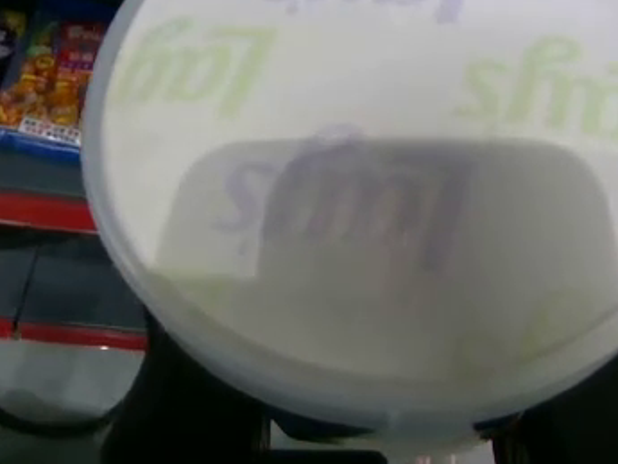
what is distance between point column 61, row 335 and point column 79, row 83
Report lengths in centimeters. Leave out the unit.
52
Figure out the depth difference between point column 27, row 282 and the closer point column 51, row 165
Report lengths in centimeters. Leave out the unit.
34
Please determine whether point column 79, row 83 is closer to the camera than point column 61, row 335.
Yep.
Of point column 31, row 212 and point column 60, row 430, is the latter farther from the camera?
Yep.
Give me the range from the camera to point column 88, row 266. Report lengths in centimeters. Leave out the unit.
109
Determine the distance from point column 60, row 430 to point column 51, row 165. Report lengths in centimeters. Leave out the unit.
55
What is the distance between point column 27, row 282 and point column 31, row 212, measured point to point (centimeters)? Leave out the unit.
39
